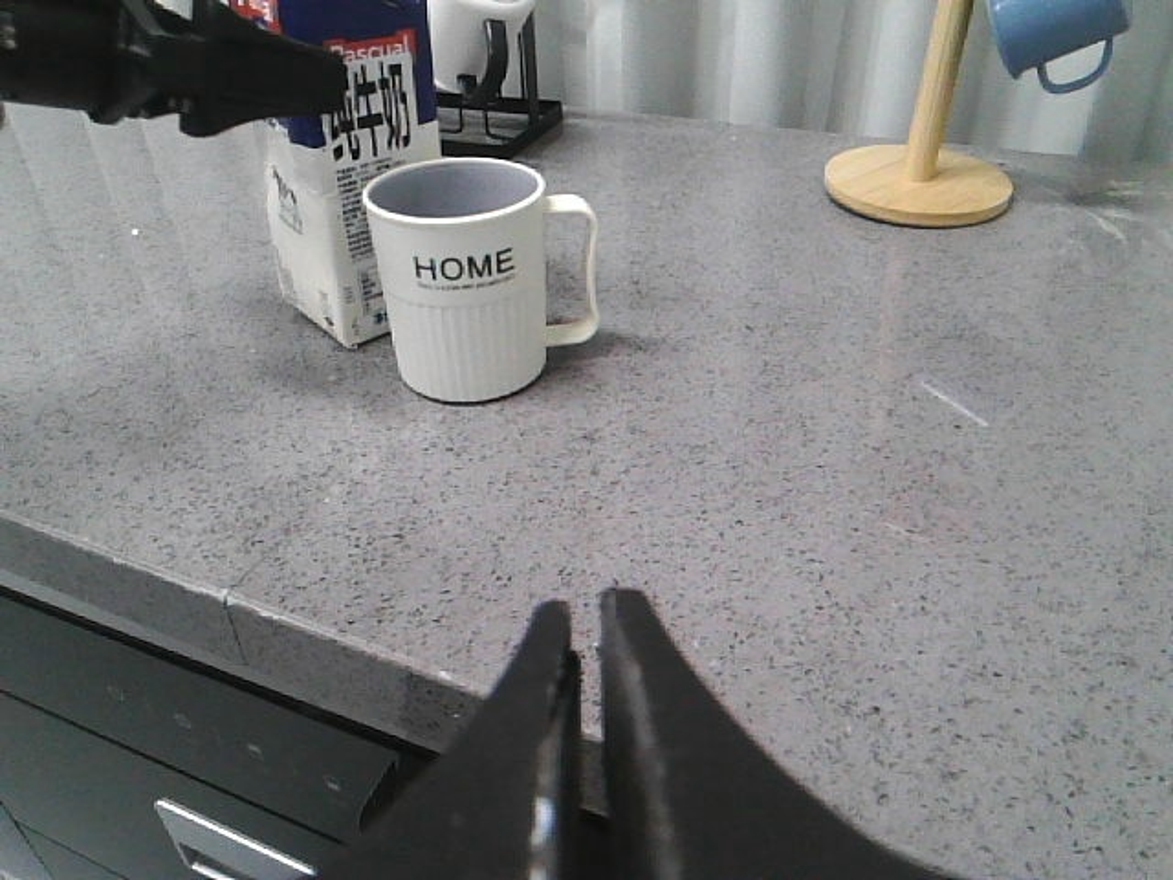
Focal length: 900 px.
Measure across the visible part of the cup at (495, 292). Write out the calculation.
Real size ≈ 11.0 cm
Opposite edges: (469, 158), (515, 392)
Apparent size = √((515 - 469)² + (392 - 158)²) = 238 px
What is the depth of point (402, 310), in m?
0.390
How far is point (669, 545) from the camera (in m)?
0.333
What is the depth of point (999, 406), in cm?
40.3
